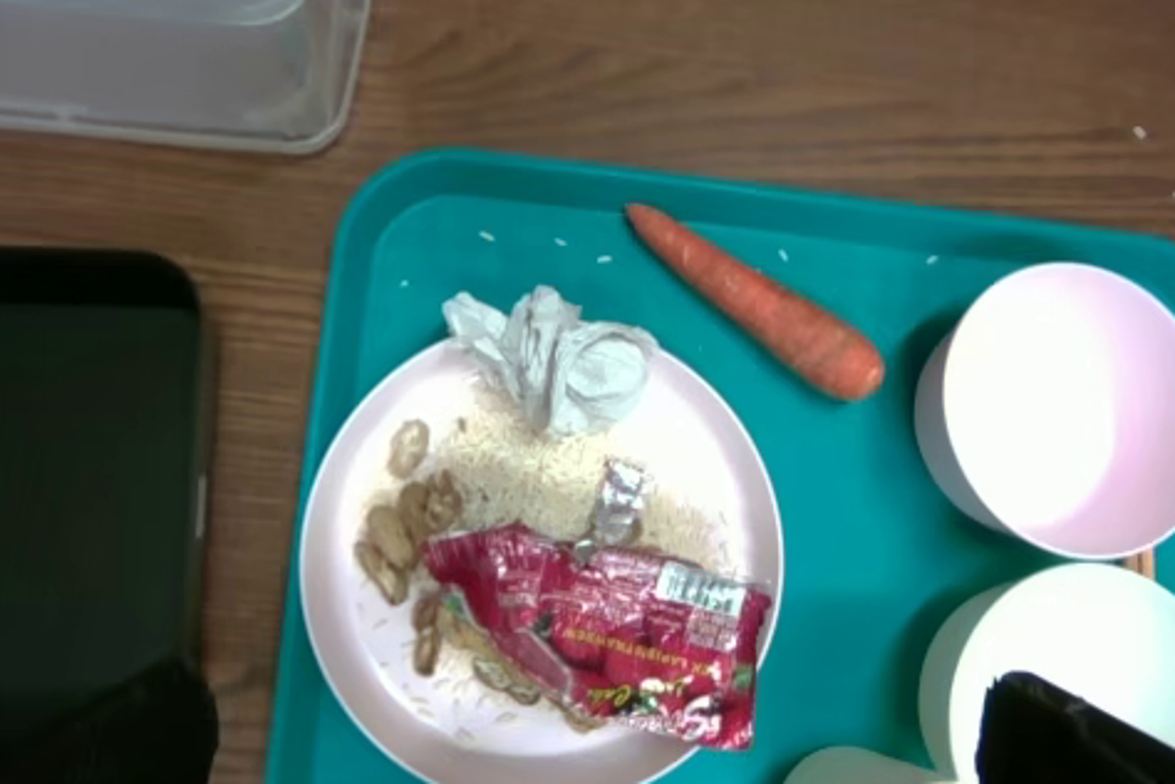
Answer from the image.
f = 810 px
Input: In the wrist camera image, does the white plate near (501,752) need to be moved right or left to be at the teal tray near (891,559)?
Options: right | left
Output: right
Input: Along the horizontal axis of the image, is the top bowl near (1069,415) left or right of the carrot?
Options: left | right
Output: right
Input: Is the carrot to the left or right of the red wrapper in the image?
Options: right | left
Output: right
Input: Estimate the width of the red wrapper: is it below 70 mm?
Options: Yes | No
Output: Yes
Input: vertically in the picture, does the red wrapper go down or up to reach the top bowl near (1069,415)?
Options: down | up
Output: up
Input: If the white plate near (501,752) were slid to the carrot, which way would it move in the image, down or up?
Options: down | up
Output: up
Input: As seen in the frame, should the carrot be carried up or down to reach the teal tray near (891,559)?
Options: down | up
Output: down
